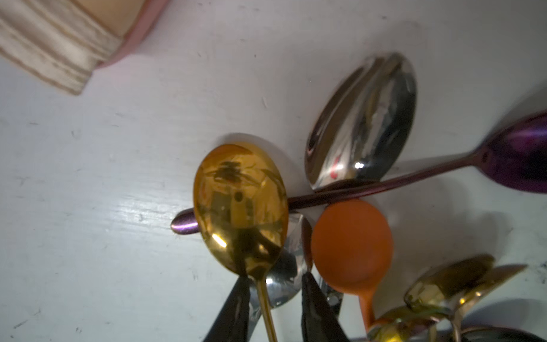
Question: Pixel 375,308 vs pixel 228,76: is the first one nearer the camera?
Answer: no

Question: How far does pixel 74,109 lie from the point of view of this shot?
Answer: 8.2 centimetres

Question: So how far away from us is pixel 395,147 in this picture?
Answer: 8.4 centimetres

